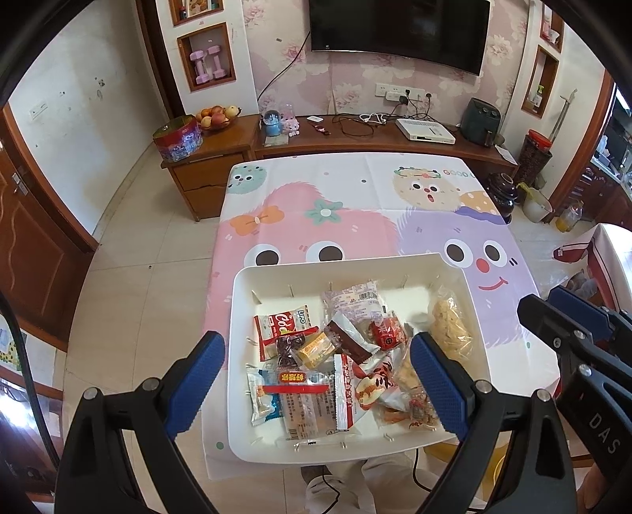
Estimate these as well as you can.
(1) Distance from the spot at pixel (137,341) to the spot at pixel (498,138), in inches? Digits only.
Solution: 104.7
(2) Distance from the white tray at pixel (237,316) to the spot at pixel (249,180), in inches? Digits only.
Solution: 14.6
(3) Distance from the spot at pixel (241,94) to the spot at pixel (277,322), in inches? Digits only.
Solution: 53.3
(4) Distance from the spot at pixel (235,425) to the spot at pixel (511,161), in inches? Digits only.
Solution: 75.8
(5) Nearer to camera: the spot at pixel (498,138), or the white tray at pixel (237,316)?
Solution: white tray at pixel (237,316)
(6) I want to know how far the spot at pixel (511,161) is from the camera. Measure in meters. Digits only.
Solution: 1.134
